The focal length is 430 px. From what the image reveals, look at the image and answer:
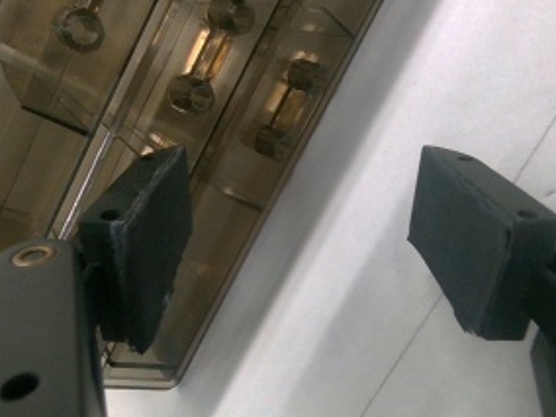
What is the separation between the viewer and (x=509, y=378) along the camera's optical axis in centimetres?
9.3

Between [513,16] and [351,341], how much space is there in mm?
101

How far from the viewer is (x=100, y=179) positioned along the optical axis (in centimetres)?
12.2

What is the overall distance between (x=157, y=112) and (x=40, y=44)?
34mm

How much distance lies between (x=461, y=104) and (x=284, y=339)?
0.295 ft

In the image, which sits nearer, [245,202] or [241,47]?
[241,47]

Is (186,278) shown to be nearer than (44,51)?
No

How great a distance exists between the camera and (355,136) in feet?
0.474

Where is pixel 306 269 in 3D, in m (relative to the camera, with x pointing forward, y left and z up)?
(0.142, -0.009, -0.020)

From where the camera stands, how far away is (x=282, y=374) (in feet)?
0.446

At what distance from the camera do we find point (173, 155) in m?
0.098

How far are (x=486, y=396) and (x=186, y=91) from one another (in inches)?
4.24

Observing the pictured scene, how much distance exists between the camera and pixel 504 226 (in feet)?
0.238

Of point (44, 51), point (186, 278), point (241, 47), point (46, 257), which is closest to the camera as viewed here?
point (46, 257)

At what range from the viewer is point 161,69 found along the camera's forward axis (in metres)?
0.120

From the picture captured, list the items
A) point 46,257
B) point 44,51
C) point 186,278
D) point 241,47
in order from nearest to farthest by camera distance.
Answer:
point 46,257, point 44,51, point 241,47, point 186,278

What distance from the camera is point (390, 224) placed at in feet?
0.411

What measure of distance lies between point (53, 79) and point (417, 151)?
0.331ft

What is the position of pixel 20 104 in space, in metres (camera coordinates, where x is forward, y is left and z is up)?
(0.103, 0.063, 0.026)

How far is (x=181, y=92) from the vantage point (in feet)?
0.400

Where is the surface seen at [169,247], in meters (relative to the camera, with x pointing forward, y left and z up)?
(0.093, 0.024, -0.009)

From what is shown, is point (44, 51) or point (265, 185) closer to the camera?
point (44, 51)

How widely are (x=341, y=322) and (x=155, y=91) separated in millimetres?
87
